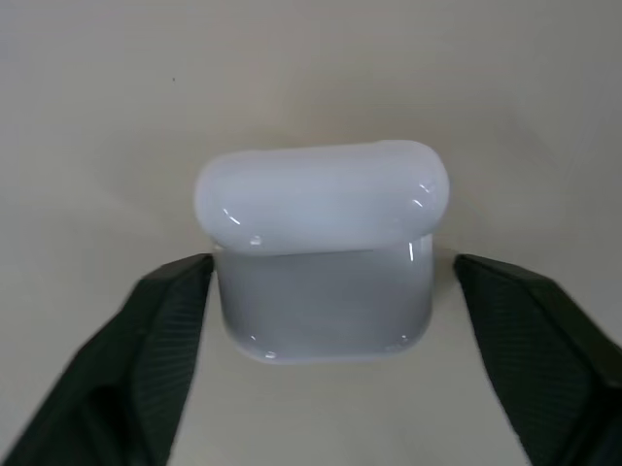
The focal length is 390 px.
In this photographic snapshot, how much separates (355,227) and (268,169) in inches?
0.77

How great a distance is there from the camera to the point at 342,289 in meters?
0.09

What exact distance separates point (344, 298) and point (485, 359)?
1.34 inches

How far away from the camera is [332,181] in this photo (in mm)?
70

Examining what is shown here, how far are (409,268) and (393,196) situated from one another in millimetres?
20

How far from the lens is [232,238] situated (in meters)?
0.08

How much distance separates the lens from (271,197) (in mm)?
71

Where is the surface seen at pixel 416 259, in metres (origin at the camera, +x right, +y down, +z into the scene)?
(0.023, 0.005, 0.082)

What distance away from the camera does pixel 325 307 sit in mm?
87

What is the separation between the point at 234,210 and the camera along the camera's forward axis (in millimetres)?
73

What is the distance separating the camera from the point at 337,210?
7.0 centimetres

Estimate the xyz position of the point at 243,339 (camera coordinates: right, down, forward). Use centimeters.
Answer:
(-1.6, 2.5, 9.3)

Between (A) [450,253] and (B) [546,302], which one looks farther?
(A) [450,253]

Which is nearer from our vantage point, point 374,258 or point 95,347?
point 95,347

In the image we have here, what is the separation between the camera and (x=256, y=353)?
0.09 m

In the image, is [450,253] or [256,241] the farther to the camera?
[450,253]

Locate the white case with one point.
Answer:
[322,252]
